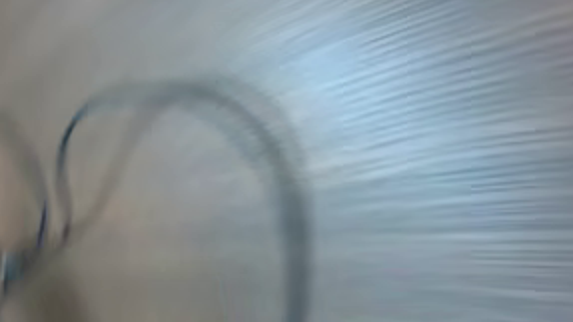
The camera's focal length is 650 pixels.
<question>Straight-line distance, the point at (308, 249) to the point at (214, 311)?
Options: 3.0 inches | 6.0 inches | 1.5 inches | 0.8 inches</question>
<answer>3.0 inches</answer>
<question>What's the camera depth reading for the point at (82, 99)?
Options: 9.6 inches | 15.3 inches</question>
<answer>15.3 inches</answer>
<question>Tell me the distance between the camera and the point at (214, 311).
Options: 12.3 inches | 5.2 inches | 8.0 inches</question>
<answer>12.3 inches</answer>
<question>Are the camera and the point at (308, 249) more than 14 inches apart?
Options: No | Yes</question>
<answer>No</answer>
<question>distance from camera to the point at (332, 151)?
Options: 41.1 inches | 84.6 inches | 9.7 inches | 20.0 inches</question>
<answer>9.7 inches</answer>
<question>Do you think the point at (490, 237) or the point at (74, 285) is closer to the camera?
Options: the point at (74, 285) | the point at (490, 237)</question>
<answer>the point at (490, 237)</answer>
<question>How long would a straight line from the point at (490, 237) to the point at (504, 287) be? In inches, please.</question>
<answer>0.6 inches</answer>
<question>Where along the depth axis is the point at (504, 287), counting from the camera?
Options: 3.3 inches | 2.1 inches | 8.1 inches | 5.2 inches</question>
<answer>8.1 inches</answer>
